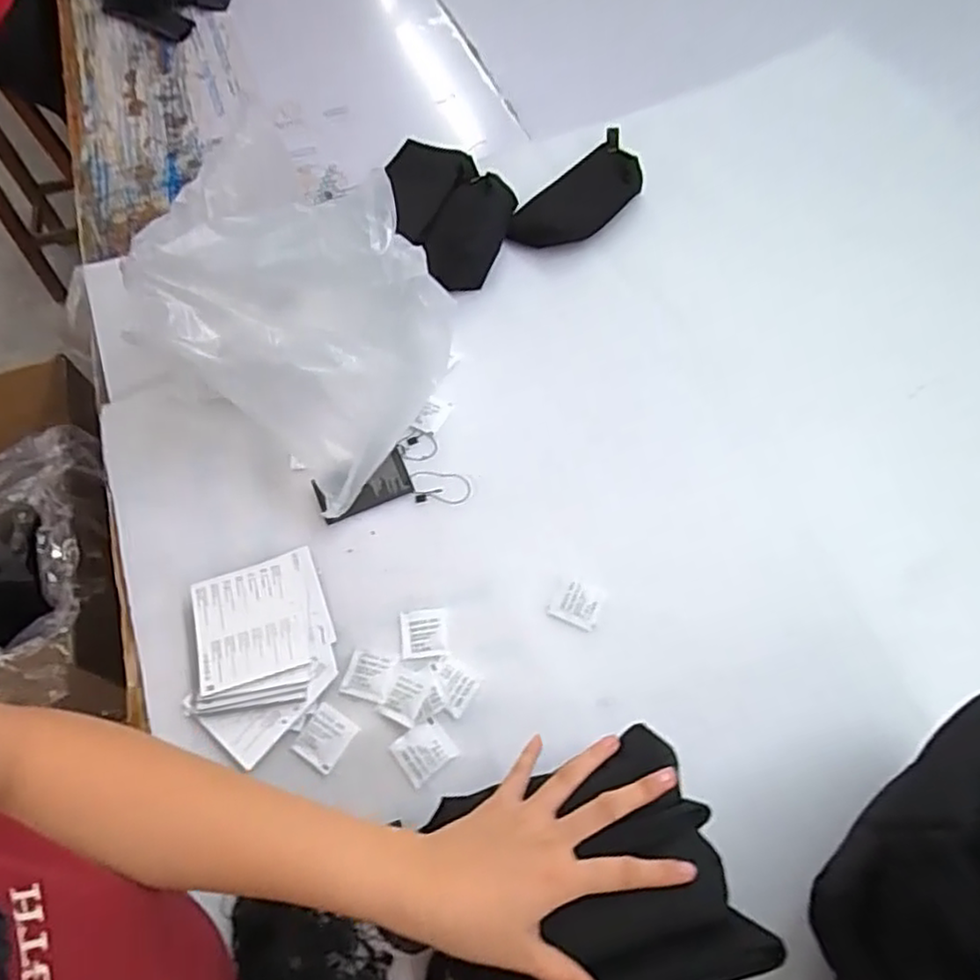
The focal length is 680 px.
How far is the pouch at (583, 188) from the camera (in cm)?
83.8
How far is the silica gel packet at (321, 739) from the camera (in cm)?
54.5
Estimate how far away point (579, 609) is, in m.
0.590
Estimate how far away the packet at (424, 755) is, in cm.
53.7
